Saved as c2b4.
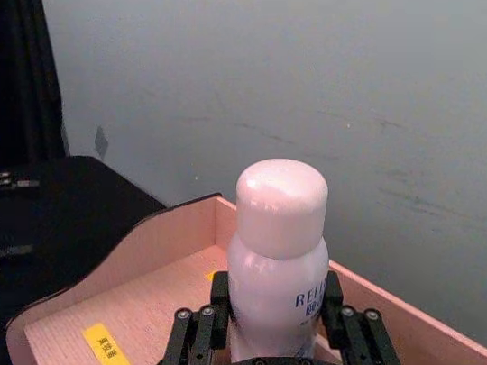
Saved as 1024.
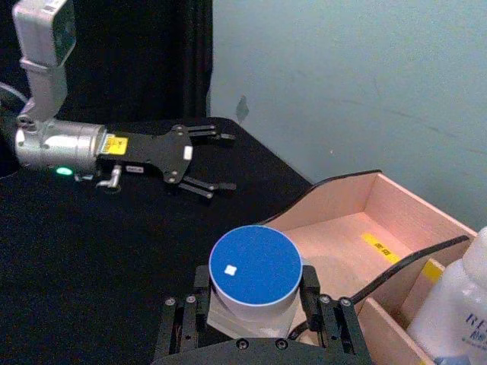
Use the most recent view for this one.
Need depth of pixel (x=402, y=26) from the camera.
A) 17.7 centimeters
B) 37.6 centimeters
B) 37.6 centimeters
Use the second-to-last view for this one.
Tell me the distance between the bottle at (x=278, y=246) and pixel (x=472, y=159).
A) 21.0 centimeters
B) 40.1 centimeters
A) 21.0 centimeters
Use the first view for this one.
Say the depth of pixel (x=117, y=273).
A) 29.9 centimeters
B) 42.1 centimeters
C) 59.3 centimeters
A) 29.9 centimeters
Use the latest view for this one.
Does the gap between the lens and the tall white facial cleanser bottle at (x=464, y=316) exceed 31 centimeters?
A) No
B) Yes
A) No
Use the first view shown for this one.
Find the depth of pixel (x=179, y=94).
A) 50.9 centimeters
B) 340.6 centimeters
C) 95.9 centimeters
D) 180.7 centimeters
A) 50.9 centimeters
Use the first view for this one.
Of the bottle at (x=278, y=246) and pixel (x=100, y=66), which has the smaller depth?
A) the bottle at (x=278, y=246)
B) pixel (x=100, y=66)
A) the bottle at (x=278, y=246)
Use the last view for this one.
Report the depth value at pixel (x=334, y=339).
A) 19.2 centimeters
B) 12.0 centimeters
B) 12.0 centimeters
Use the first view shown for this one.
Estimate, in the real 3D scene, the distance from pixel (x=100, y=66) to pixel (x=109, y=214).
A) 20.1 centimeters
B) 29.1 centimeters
B) 29.1 centimeters
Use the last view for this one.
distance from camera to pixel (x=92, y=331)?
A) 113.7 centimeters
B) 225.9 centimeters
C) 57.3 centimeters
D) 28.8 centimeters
D) 28.8 centimeters
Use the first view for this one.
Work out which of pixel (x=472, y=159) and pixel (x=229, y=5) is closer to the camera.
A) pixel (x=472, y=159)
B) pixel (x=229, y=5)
A) pixel (x=472, y=159)
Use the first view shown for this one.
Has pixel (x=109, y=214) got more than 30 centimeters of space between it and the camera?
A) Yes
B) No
A) Yes
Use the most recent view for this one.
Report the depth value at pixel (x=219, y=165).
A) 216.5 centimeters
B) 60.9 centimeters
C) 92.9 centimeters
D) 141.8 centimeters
B) 60.9 centimeters
